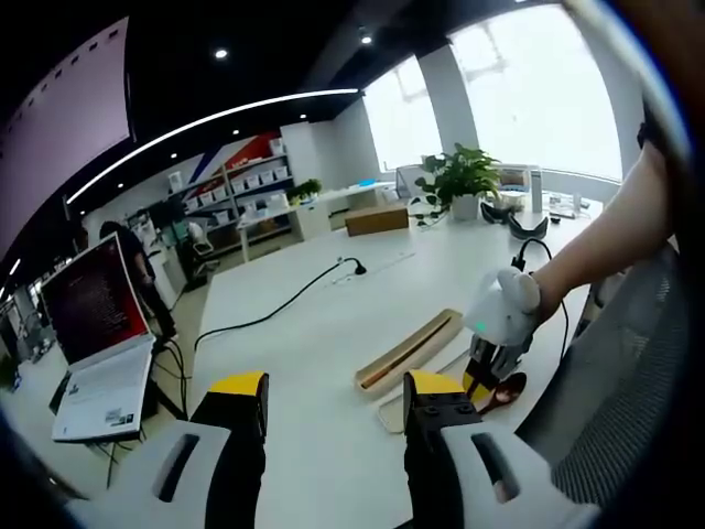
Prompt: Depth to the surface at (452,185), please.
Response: 0.953 m.

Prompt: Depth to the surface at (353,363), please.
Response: 0.398 m.

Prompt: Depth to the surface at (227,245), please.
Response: 5.339 m.

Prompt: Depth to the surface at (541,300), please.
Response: 0.189 m.

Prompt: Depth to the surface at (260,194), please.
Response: 5.327 m.

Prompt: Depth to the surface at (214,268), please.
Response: 4.409 m.

